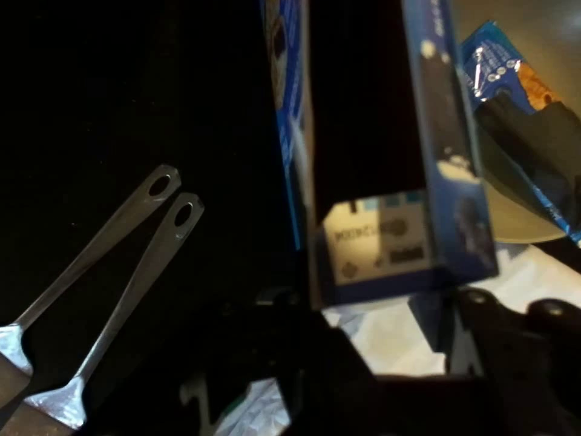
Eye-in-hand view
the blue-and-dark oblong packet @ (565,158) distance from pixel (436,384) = 22.1 cm
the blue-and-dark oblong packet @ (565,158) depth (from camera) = 26.0 cm
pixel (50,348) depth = 30.1 cm
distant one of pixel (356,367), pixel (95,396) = Pixel (95,396)
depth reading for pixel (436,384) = 9.5 cm
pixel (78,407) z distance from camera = 30.6 cm
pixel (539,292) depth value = 31.2 cm
